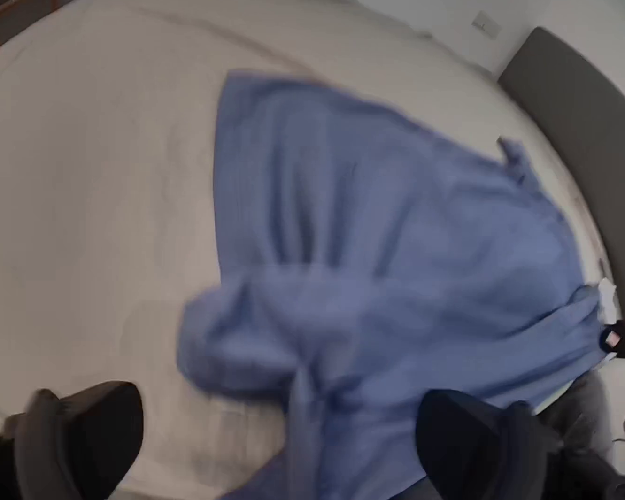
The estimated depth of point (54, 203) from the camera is 134 mm.
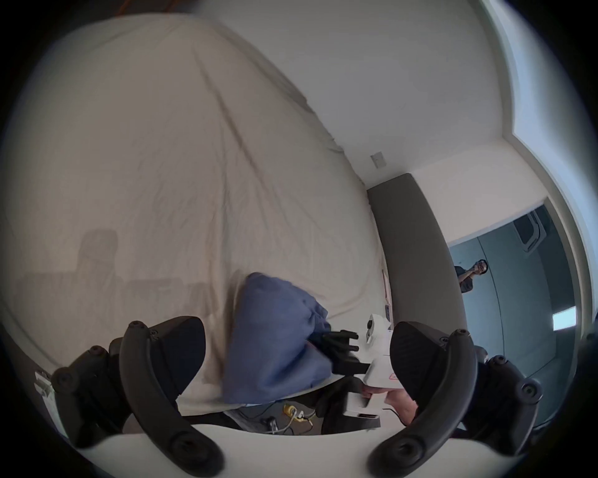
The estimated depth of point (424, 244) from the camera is 1088 mm.
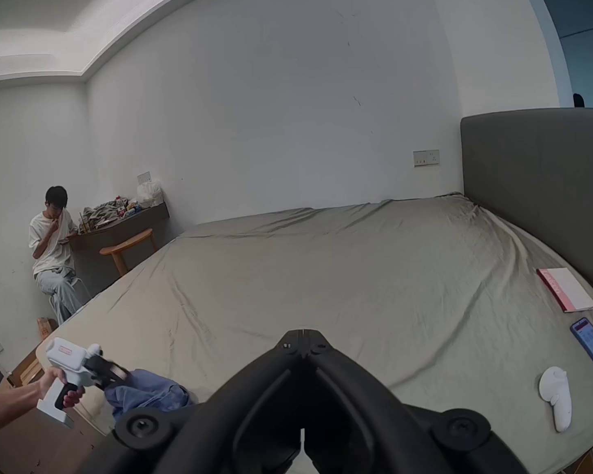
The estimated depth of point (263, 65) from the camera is 1222 mm.
